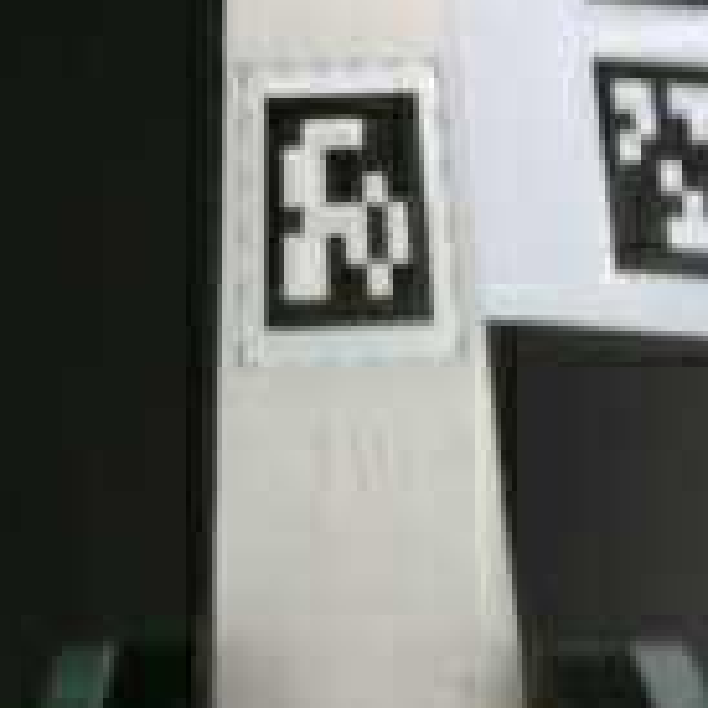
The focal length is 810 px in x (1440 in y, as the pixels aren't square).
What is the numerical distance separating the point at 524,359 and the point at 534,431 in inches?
0.52

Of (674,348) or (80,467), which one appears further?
(674,348)

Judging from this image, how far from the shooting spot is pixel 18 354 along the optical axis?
23.2cm

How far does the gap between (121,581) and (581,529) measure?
0.408 feet

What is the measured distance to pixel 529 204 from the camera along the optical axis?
0.256 meters

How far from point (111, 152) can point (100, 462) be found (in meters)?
0.060

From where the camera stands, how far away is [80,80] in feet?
0.852

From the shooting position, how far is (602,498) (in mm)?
231

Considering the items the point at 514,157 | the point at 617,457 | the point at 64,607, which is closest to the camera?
the point at 64,607

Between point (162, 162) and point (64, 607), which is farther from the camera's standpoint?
point (162, 162)

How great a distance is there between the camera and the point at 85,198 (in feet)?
0.812

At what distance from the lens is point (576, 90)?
269 mm

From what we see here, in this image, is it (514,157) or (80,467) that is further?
(514,157)

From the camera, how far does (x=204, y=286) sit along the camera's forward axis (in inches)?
9.51

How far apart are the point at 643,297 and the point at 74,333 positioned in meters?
0.169

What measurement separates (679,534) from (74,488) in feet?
0.543

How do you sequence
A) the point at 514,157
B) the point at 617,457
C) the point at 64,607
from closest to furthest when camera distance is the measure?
1. the point at 64,607
2. the point at 617,457
3. the point at 514,157

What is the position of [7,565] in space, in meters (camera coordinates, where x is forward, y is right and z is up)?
(0.215, -0.092, -0.032)

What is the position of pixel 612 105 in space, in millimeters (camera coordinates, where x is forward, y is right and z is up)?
(269, 84, 46)

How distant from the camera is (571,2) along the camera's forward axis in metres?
0.280

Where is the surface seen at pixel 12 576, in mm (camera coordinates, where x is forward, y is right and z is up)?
(214, -90, -33)

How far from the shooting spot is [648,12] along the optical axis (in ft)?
0.920

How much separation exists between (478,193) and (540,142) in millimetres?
24
